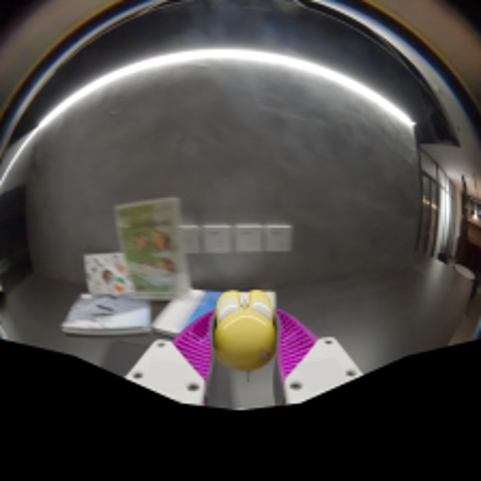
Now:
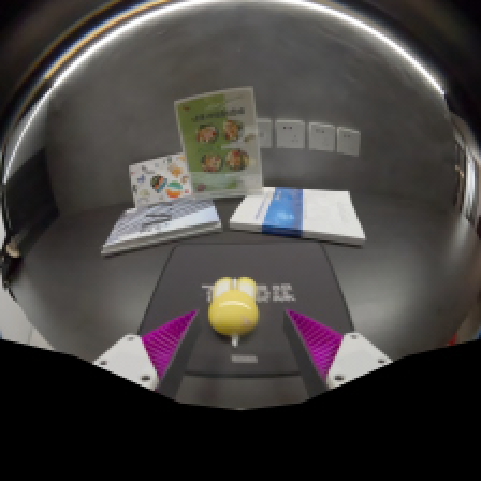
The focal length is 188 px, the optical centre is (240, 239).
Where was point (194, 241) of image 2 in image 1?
[127, 339]
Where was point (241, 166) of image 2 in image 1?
[170, 273]
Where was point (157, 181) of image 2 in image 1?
[106, 275]
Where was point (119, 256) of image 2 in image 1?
[75, 337]
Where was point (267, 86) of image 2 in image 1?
[197, 190]
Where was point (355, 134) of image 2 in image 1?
[286, 229]
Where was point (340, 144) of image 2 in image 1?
[268, 243]
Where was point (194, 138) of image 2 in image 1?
[131, 244]
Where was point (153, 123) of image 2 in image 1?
[103, 219]
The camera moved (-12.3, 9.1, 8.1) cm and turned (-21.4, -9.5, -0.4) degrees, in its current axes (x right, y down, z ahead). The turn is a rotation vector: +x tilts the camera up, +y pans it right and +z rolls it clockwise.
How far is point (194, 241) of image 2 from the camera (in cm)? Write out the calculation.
Match in image 1: (127, 339)
Lens distortion: too large to triangulate
Estimated depth ≈ 38.7 cm
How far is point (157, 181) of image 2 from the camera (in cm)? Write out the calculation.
Match in image 1: (106, 275)
Lens distortion: too large to triangulate
Estimated depth ≈ 54.4 cm
